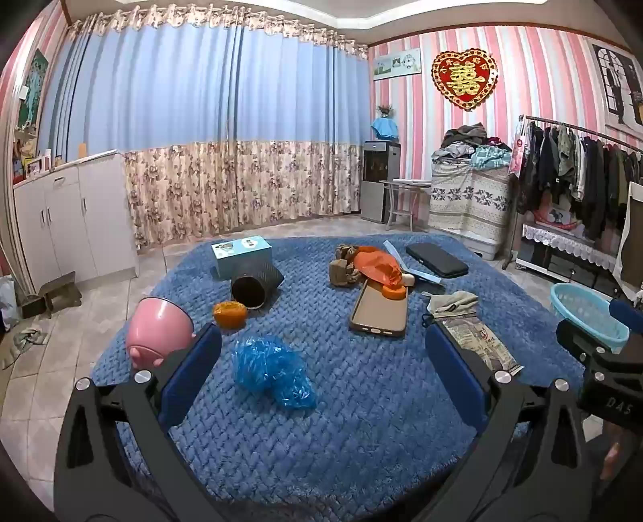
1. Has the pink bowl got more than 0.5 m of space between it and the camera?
no
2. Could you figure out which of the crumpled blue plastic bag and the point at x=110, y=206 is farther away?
the point at x=110, y=206
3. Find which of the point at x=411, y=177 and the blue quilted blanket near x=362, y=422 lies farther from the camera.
the point at x=411, y=177
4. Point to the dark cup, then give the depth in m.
x=255, y=287, 0.36 m
